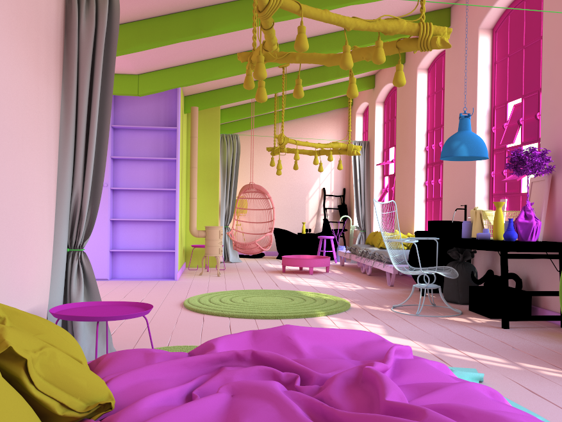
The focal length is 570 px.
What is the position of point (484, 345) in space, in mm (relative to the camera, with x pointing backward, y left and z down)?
(-4579, -1650, 1090)

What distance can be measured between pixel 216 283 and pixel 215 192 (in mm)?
2859

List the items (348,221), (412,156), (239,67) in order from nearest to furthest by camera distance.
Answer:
(239,67), (412,156), (348,221)

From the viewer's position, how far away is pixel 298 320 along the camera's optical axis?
5527 mm

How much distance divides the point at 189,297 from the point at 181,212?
10.5 ft

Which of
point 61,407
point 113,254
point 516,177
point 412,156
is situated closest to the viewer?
point 61,407

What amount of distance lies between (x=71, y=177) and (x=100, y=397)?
2.50 metres

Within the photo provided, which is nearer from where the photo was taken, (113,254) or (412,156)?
(113,254)

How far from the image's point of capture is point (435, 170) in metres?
9.41

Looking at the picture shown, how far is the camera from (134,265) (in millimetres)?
8865

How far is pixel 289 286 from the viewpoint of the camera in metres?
8.25

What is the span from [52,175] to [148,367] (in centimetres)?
222

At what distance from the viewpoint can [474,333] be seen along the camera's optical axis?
5.03m

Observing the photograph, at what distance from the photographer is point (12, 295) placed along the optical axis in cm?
319

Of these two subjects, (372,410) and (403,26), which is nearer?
(372,410)

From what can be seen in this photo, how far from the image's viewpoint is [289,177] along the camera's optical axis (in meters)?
14.4

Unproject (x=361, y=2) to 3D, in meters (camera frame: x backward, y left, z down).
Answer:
(-6.23, -0.87, -2.27)

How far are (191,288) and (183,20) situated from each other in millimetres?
3566

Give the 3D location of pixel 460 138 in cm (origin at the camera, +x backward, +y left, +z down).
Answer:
(-619, -196, -79)

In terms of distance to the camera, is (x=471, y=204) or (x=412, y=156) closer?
(x=471, y=204)

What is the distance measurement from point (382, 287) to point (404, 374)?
6.02 meters

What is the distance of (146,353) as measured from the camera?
2520 mm

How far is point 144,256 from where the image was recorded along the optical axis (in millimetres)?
8885
